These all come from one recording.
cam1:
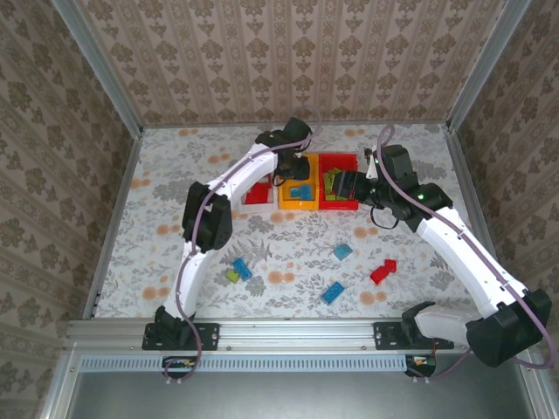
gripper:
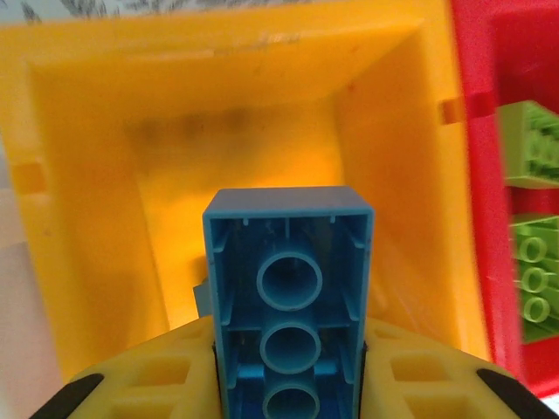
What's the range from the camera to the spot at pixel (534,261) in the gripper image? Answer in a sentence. The camera depth at the spot at pixel (534,261) in the gripper image is 17.0 centimetres.
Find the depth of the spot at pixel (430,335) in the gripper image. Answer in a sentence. From where the picture was taken, the spot at pixel (430,335) in the gripper image is about 11.7 centimetres away.
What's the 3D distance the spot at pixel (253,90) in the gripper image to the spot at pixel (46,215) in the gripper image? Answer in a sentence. The distance from the spot at pixel (253,90) in the gripper image to the spot at pixel (46,215) in the gripper image is 8.1 centimetres.
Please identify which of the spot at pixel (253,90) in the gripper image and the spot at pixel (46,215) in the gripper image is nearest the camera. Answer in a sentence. Of the spot at pixel (46,215) in the gripper image and the spot at pixel (253,90) in the gripper image, the one nearer the lens is the spot at pixel (46,215) in the gripper image.
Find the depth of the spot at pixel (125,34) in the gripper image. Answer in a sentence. The spot at pixel (125,34) in the gripper image appears at a camera distance of 8.0 centimetres.
